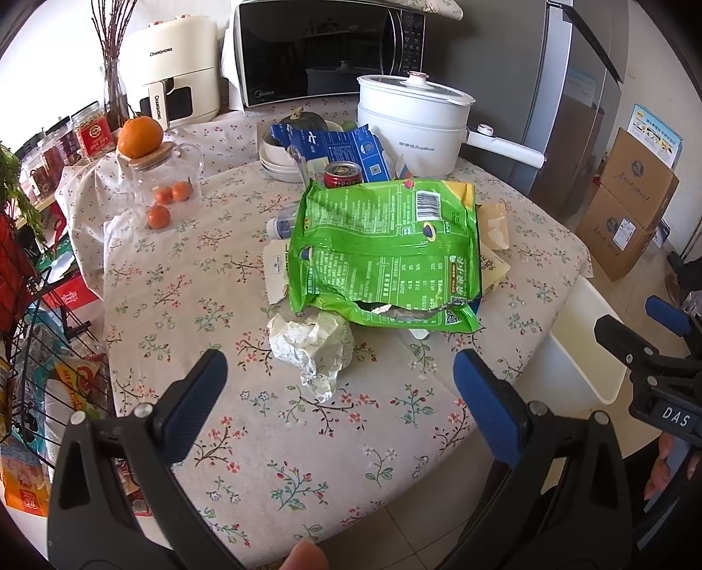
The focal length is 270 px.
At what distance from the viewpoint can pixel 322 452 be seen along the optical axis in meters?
0.19

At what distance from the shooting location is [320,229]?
249 mm

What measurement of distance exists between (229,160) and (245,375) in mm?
498

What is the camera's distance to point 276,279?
31.1 cm

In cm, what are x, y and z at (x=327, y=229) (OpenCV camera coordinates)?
(-1.1, -4.3, 24.7)

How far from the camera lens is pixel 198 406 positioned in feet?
0.26

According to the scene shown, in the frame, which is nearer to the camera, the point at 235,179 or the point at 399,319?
the point at 399,319

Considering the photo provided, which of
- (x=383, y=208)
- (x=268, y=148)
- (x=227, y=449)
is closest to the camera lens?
(x=227, y=449)

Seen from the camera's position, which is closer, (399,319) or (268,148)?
(399,319)

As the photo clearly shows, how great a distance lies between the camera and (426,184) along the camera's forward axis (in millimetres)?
242

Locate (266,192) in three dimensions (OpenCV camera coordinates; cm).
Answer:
(-12.6, -14.6, 44.0)

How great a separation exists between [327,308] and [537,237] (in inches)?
15.79

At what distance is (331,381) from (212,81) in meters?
0.65

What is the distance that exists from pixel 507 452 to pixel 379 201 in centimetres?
24.0

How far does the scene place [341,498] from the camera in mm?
161

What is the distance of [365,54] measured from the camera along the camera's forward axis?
1.530 feet

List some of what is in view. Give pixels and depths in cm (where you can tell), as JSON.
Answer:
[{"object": "white electric pot", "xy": [415, 121], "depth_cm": 38.4}, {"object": "glass jar", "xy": [165, 193]}, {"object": "crumpled white paper wad", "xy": [313, 344], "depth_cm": 20.7}, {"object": "blue milk carton", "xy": [325, 147], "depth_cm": 40.2}, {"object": "torn green snack bag", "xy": [382, 250], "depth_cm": 24.1}, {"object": "flowered tablecloth", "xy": [272, 443], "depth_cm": 19.2}]

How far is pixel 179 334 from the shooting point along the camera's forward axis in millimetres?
256
